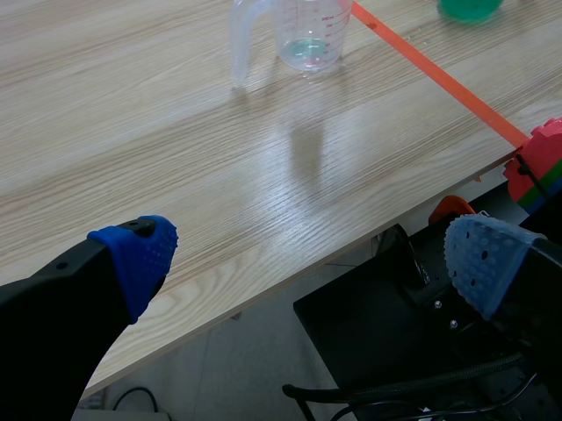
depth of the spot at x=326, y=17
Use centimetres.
32.4

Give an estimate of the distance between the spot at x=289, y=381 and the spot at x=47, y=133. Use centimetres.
78.2

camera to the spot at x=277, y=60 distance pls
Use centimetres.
39.4

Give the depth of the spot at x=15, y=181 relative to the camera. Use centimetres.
31.9

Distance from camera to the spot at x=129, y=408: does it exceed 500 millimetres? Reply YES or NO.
YES

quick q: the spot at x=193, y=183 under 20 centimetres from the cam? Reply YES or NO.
NO

